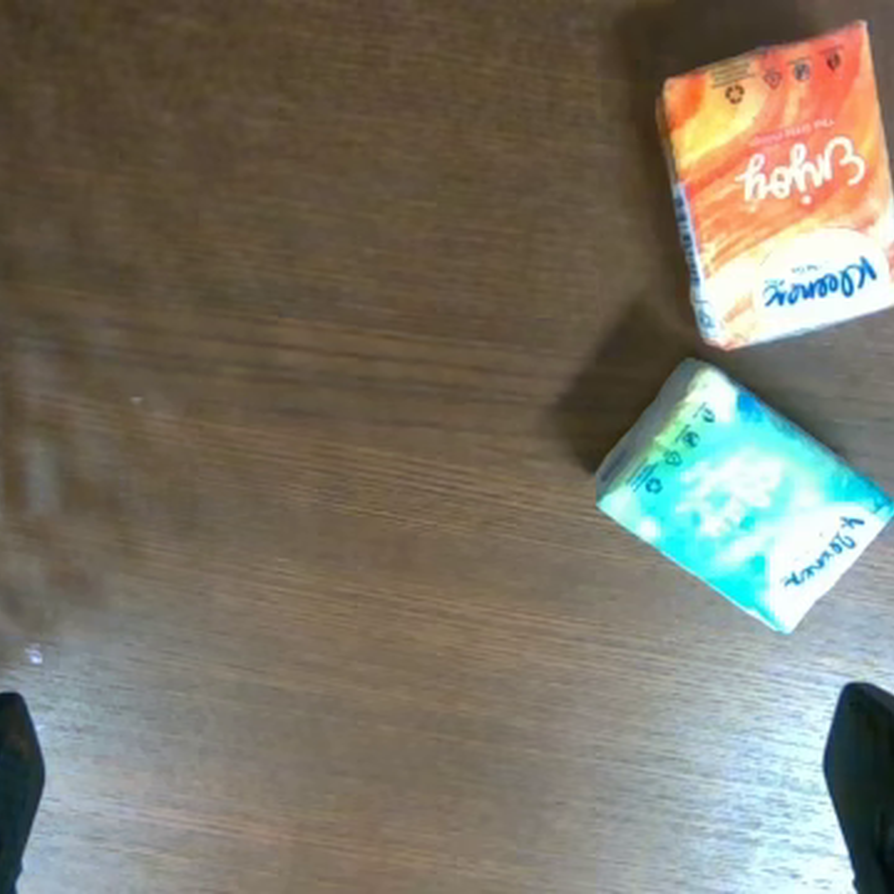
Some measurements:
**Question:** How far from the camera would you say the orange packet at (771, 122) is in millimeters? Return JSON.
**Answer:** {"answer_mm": 211}

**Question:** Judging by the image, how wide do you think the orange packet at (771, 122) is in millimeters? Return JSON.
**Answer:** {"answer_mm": 55}

